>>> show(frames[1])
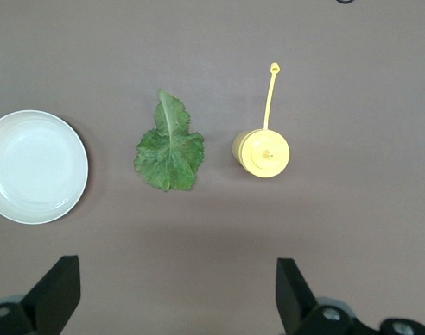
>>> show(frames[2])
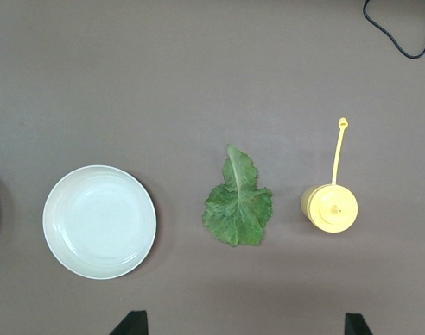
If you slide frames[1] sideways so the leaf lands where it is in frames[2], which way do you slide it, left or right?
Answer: Right
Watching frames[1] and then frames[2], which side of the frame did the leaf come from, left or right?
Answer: Left
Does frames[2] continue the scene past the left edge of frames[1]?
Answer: Yes
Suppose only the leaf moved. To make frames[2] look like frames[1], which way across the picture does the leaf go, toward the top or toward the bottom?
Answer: Toward the top
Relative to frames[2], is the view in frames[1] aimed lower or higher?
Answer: Lower
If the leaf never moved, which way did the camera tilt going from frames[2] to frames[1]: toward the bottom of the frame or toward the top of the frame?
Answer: Toward the bottom of the frame
